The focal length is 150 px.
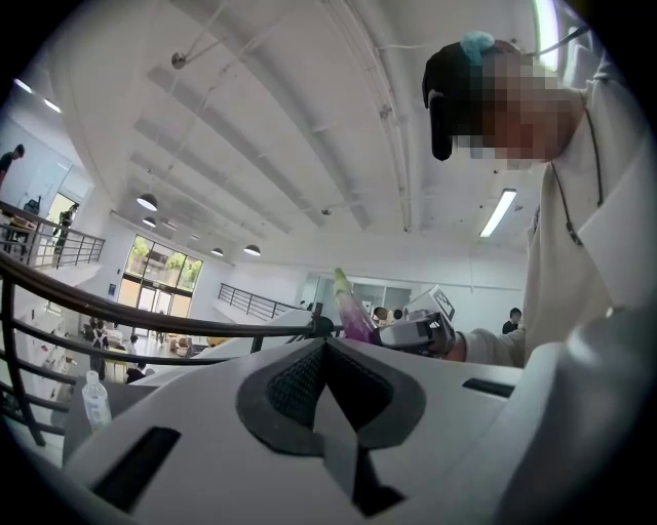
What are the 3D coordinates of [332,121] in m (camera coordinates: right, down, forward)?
(0.085, -2.064, 1.775)

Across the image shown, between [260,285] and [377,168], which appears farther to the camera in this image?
[260,285]

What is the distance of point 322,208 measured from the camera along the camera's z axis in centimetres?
406.0

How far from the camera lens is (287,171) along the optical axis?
2982mm

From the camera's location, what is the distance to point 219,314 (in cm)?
619.5

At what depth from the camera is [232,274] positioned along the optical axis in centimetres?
657.8

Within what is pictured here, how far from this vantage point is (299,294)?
4.944 metres

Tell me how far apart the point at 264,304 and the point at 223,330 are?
206.95 inches

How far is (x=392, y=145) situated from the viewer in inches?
72.68

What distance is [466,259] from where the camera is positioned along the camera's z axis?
9.872 ft

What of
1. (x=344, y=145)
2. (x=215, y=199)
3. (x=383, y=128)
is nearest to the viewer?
(x=383, y=128)

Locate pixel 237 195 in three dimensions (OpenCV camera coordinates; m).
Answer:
(-2.385, -1.878, 3.682)

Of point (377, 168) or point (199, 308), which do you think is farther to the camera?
point (199, 308)

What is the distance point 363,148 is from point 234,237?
613.1 centimetres

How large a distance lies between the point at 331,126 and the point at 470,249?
4.009 meters

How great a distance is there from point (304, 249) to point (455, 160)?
14.969 feet

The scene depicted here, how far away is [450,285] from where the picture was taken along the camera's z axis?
314.6 cm
